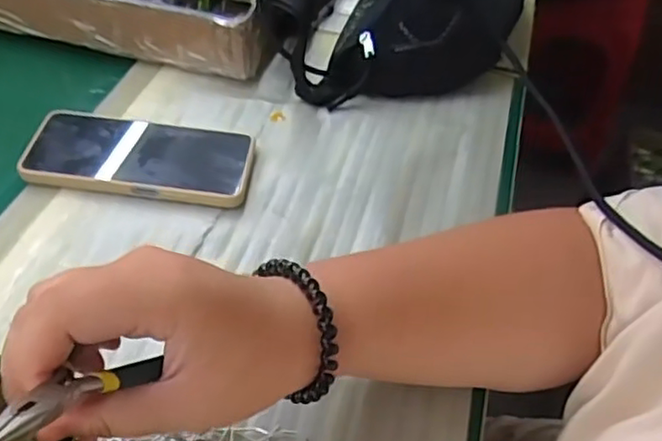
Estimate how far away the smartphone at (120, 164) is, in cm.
48.2
